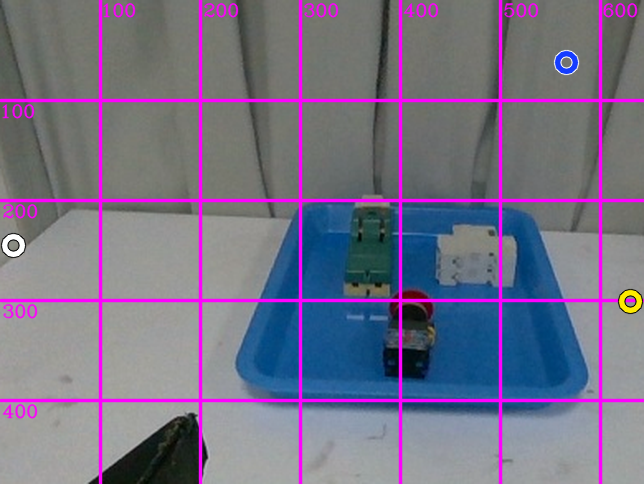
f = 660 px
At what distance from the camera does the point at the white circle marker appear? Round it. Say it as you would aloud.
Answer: seventy-two centimetres
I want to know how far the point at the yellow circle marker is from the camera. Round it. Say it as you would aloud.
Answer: fifty-nine centimetres
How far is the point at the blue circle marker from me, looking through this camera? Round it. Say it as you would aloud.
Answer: sixty-two centimetres
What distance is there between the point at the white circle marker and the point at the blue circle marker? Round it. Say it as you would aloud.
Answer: fifty-eight centimetres
